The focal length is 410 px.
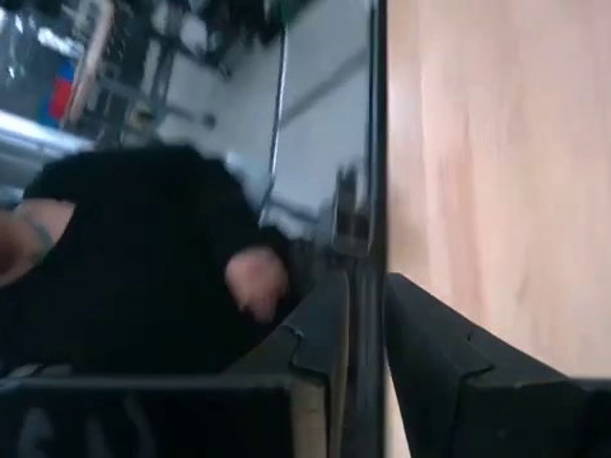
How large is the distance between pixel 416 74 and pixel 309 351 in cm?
40.0

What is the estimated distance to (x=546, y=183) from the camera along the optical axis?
268 millimetres

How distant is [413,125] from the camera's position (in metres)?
0.392

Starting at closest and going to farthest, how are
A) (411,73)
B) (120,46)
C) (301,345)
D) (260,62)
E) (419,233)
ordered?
1. (301,345)
2. (419,233)
3. (411,73)
4. (260,62)
5. (120,46)

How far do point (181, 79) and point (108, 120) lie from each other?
700 millimetres

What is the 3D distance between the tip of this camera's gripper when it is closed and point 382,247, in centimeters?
27.8

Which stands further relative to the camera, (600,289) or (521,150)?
(521,150)

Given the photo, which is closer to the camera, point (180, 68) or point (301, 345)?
point (301, 345)

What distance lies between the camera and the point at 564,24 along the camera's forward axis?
11.27 inches

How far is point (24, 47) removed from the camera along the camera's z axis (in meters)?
3.445

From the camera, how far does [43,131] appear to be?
355.4 centimetres

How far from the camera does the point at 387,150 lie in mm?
415

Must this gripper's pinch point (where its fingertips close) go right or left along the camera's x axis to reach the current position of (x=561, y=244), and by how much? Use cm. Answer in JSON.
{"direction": "right", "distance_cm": 14.5}

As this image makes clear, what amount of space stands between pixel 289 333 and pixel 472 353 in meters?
0.030

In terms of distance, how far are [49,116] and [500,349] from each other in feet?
13.914

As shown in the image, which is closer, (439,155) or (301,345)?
(301,345)

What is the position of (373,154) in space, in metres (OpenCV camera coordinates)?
(0.072, -0.078, 0.427)

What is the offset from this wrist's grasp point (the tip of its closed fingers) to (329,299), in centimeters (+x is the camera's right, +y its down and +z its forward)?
(-1.2, -0.3, -2.3)

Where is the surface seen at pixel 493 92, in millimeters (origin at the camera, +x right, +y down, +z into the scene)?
(153, -111, 324)

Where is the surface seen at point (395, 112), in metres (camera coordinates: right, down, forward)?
(0.093, -0.121, 0.419)

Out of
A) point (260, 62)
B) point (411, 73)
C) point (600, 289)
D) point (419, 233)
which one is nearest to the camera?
point (600, 289)

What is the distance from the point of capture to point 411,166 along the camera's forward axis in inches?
14.93

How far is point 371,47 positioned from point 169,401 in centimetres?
51.6

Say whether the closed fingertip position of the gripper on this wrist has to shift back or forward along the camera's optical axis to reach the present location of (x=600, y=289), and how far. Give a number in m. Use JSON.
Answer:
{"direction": "forward", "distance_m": 0.117}

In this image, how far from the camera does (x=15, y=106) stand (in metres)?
3.475

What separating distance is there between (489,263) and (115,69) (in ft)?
12.596

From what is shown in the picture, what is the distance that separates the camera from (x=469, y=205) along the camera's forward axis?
12.41 inches
